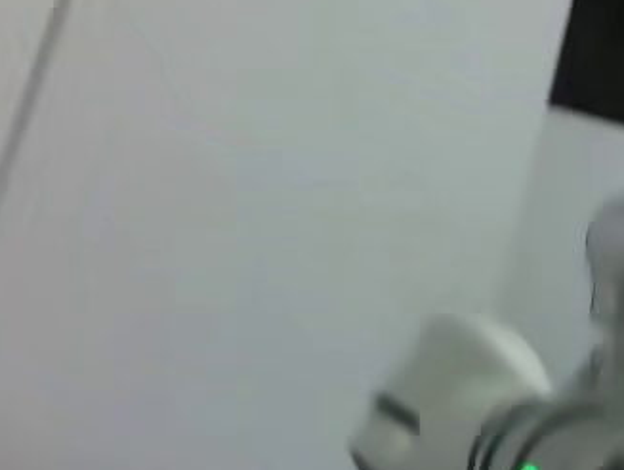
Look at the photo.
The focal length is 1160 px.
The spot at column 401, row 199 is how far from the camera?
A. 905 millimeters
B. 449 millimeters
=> A. 905 millimeters
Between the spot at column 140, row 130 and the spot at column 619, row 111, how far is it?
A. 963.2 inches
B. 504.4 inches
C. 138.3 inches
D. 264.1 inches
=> C. 138.3 inches
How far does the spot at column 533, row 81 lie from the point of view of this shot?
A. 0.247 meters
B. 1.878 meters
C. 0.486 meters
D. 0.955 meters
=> D. 0.955 meters
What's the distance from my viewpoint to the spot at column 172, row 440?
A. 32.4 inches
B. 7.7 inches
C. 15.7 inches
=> A. 32.4 inches
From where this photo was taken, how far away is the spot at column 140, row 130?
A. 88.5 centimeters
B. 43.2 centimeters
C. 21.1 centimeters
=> A. 88.5 centimeters
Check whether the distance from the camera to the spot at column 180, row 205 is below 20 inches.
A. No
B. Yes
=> A. No
